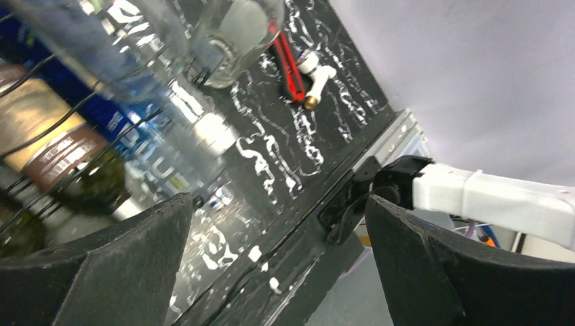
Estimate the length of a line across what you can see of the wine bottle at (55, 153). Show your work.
Physical span ≈ 6.8 cm
Edge pixels: (31, 180), (85, 123)
Apparent span = √((85 - 31)² + (180 - 123)²) = 79 px
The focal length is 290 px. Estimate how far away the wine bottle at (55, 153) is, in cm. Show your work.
Depth = focal length · physical span / apparent span = 290 · 6.8 / 79 = 25.0 cm
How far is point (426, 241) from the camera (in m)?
0.088
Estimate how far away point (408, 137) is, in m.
0.697
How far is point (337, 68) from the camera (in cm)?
60.8
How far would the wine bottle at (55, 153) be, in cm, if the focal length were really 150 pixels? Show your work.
Depth = focal length · physical span / apparent span = 150 · 6.8 / 79 = 12.9 cm
